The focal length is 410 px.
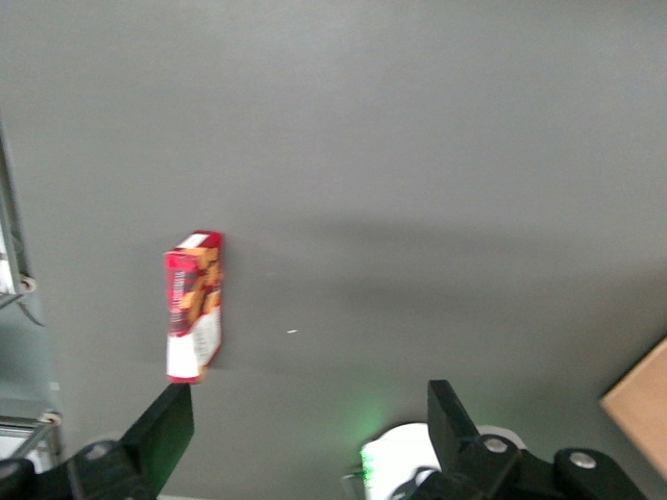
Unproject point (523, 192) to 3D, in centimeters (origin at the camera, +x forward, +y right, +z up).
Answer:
(58.4, 27.1, 9.2)

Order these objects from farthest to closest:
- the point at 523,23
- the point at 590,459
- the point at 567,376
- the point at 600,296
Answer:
the point at 567,376 → the point at 600,296 → the point at 523,23 → the point at 590,459

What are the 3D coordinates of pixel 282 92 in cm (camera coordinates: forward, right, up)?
(54.5, -7.2, 22.1)

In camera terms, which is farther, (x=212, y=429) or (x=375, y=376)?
(x=212, y=429)

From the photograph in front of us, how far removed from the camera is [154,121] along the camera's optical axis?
56.5cm

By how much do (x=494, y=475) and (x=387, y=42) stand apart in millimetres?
538

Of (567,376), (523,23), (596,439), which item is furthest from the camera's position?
(596,439)

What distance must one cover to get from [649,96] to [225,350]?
2.401 ft

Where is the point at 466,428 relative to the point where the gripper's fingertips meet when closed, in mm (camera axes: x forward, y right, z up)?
(-50, 49, 3)

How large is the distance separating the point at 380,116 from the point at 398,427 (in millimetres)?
539

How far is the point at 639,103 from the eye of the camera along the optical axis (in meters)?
0.54

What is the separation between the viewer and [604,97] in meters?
0.53

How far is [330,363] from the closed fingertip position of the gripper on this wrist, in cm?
55.3

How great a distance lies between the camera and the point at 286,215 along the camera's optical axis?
60.8 cm

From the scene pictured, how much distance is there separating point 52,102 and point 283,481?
766 millimetres

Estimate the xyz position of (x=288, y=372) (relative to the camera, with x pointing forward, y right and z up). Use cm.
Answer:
(71.0, -8.5, -20.6)

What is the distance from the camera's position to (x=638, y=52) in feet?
1.69

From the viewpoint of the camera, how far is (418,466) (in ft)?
2.17

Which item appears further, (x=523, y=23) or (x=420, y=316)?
(x=420, y=316)

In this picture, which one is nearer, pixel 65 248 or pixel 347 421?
pixel 65 248

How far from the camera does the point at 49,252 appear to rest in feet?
2.11

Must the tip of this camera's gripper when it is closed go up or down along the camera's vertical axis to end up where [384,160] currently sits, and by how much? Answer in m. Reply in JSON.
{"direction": "up", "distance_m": 0.187}

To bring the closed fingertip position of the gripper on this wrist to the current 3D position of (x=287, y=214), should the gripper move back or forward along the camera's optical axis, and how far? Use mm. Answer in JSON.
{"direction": "forward", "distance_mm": 443}

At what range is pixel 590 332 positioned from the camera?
0.66 m

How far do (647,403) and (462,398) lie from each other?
274mm

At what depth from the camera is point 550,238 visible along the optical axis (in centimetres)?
60.7

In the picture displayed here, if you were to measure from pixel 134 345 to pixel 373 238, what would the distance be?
454mm
